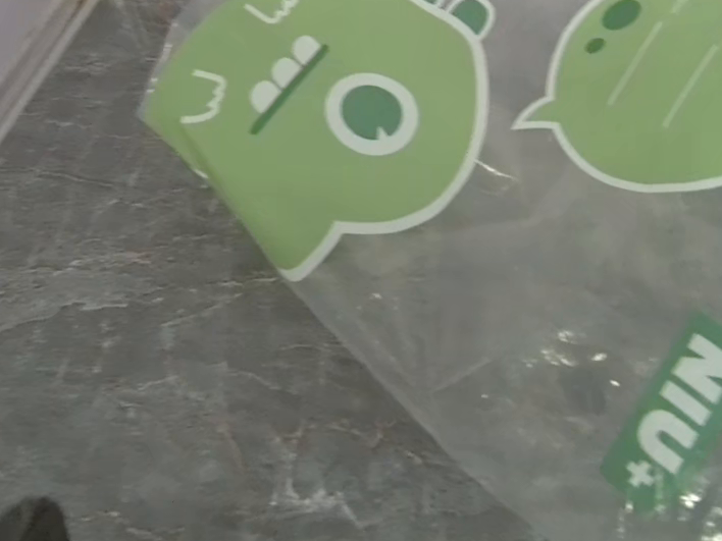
<question>From where this photo was taken, how far away is the green dino bag at column 457, row 139? (in m) Answer in a sentence.</question>
<answer>From where the picture was taken, the green dino bag at column 457, row 139 is about 0.309m away.</answer>
<question>How far is the spot at column 201, row 438 from me, looking through this camera? (in m) Answer in a sentence.</question>
<answer>The camera sees the spot at column 201, row 438 at a depth of 0.296m.</answer>
<question>What's the range from the camera to the spot at column 459, row 288? (in m) Answer in a sentence.</question>
<answer>Measured from the camera, the spot at column 459, row 288 is 0.315m away.</answer>
<question>What's the depth of the spot at column 609, row 446 in this frame? (in m) Answer in a sentence.</question>
<answer>Along the camera's viewing axis, the spot at column 609, row 446 is 0.283m out.</answer>
<question>Compute the depth of the spot at column 509, row 408 in camera coordinates. (in m) Answer in a sentence.</question>
<answer>Looking through the camera, the spot at column 509, row 408 is about 0.292m away.</answer>
<question>What's the depth of the spot at column 121, row 203 in this frame? (in m) Answer in a sentence.</question>
<answer>Along the camera's viewing axis, the spot at column 121, row 203 is 0.354m out.</answer>
<question>How much distance separates the camera from the spot at column 320, row 155? (in m) Answer in a sentence.</question>
<answer>The depth of the spot at column 320, row 155 is 0.305m.</answer>
